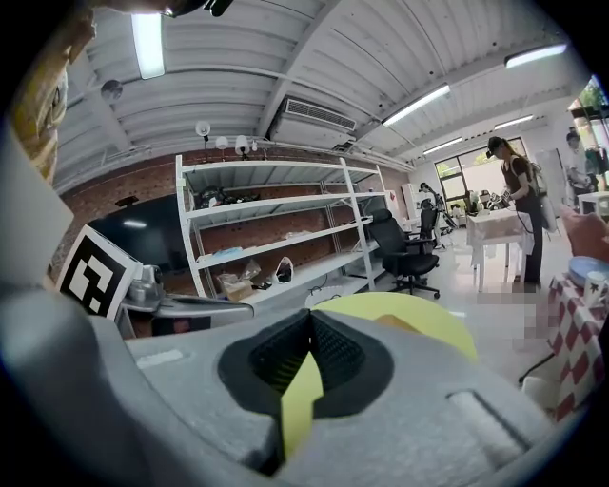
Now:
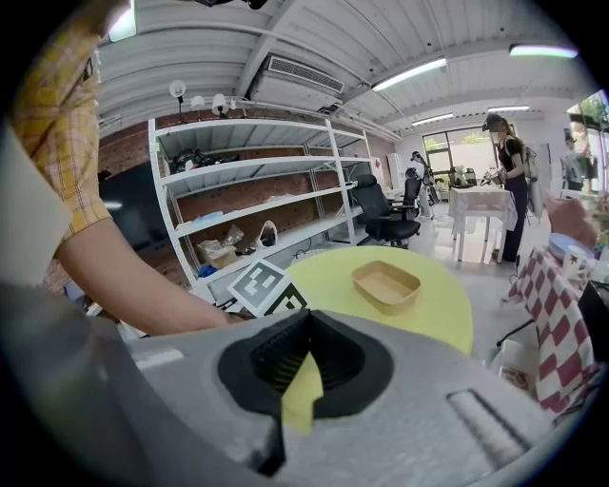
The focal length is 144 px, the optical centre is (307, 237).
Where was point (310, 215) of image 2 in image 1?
[327, 249]
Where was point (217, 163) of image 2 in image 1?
[239, 201]
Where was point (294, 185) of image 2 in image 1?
[311, 221]
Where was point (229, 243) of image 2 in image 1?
[246, 278]
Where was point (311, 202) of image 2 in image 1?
[328, 238]
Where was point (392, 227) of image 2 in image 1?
[410, 262]
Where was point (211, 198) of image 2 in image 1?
[232, 231]
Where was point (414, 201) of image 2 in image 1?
[431, 232]
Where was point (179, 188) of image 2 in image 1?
[202, 221]
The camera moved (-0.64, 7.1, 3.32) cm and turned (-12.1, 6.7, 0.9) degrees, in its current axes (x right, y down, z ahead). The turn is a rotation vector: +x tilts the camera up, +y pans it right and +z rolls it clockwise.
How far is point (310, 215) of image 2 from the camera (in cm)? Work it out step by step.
In image 1: (327, 249)
Lens distortion: small
Without the rotation = (327, 249) rotated by (12.1, -6.7, -0.9) degrees = (310, 218)
Disparity in y = 218 - 215 = 3 px, too small to triangulate
Estimated depth ~ 245.9 cm
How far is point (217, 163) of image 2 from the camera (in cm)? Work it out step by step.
In image 1: (239, 201)
Lens distortion: too large to triangulate
Estimated depth ~ 104.3 cm
